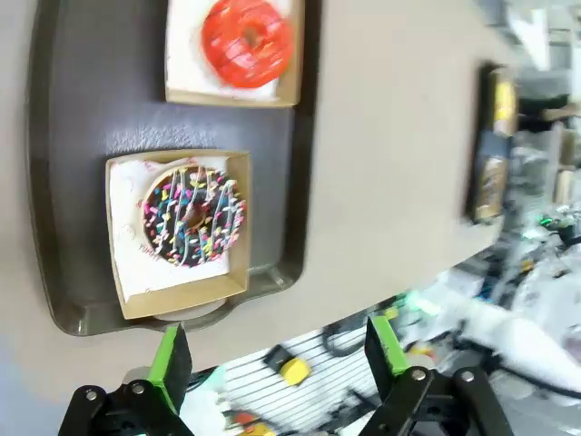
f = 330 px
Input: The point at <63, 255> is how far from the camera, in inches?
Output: 9.9 in.
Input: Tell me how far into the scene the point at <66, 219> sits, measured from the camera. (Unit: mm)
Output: 248 mm.
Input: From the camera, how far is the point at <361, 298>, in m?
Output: 0.528 m.
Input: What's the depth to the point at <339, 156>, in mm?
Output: 417 mm.
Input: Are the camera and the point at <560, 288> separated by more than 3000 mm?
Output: No.
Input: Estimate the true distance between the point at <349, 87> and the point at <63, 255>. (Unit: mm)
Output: 379 mm.
